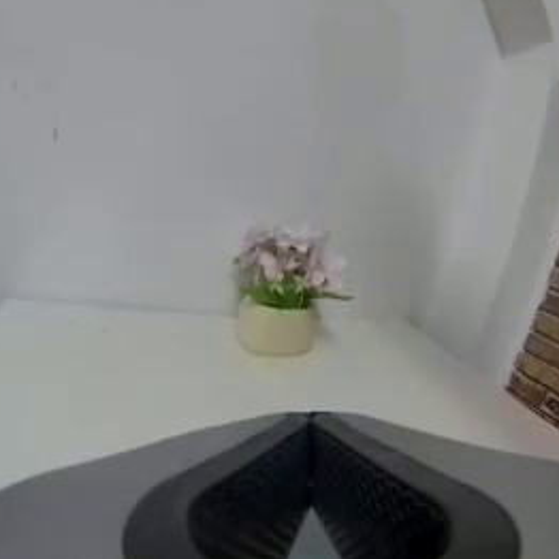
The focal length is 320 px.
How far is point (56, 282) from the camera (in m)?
0.432
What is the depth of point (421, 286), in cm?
77.6
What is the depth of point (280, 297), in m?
0.478
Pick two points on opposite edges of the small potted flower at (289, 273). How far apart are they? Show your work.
Real size: about 19.4 cm
Edge pixels: (287, 228), (295, 352)
Size in pixels = sqrt((295 - 287)^2 + (352 - 228)^2) = 124 px
